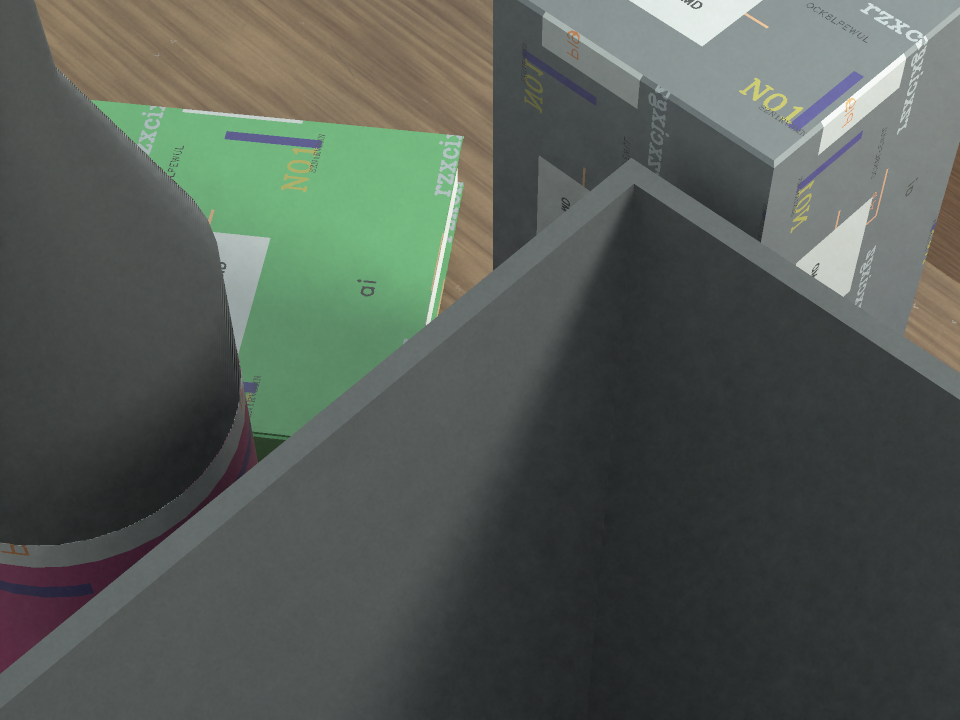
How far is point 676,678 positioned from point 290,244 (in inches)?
8.18

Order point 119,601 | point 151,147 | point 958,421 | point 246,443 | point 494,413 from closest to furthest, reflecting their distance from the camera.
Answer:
point 119,601, point 958,421, point 494,413, point 246,443, point 151,147

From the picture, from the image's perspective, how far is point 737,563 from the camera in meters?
0.389

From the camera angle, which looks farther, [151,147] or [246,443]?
[151,147]

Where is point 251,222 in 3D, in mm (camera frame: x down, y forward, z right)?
(-44, 588, -73)

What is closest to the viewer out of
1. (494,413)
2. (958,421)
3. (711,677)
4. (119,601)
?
(119,601)

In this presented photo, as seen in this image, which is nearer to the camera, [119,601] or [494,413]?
[119,601]

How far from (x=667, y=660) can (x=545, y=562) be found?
0.054 meters

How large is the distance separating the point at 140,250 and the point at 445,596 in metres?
0.096

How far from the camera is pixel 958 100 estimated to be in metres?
0.376

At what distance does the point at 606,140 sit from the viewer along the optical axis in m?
0.358

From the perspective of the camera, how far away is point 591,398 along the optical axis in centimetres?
37.4

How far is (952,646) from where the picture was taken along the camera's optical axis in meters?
0.348

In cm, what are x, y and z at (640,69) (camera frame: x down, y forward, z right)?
(-5.4, 33.9, 3.0)

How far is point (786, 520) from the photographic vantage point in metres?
0.364

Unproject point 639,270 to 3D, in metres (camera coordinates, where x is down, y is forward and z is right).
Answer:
(-0.017, 0.347, 0.030)

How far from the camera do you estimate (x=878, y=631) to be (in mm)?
365

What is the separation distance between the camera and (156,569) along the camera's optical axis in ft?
0.929

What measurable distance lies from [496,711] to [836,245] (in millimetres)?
145

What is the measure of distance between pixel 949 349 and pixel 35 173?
352 mm

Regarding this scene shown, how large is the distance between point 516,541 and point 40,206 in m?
0.126

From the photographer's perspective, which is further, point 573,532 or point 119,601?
point 573,532

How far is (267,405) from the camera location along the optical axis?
0.544m
